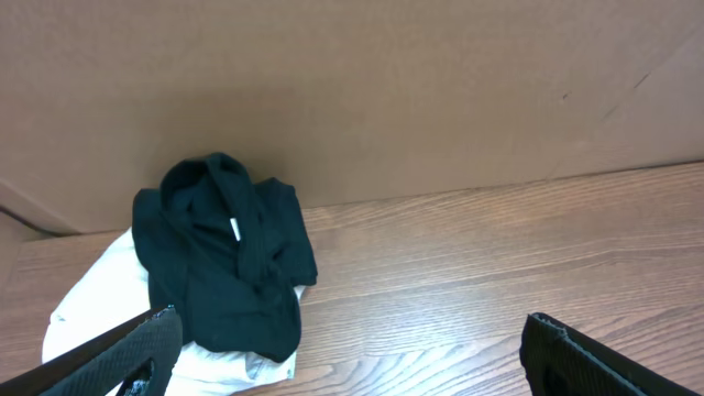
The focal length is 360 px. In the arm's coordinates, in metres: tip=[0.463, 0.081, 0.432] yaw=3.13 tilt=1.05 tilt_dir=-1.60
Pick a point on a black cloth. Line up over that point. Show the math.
Black cloth: pixel (226, 279)
Where the gripper would land: below the picture
Error right in the picture ≈ -0.126 m
Error up in the picture ≈ 0.119 m
Picture right, in the arm's axes = (cos(yaw), sin(yaw)) = (cos(3.13), sin(3.13)) = (-1.000, 0.012)
Picture up, in the arm's axes = (-sin(yaw), cos(yaw)) = (-0.012, -1.000)
Move = error right × picture right + error up × picture up = -0.126 × (-1.000, 0.012) + 0.119 × (-0.012, -1.000) = (0.125, -0.121) m
Target = tip + move = (0.463, 0.081) + (0.125, -0.121) = (0.588, -0.040) m
Length of the move = √(0.125² + (-0.121)²) = 0.174 m
Lined up to begin with (within 0.02 m)? 0.174 ≥ 0.02, so no
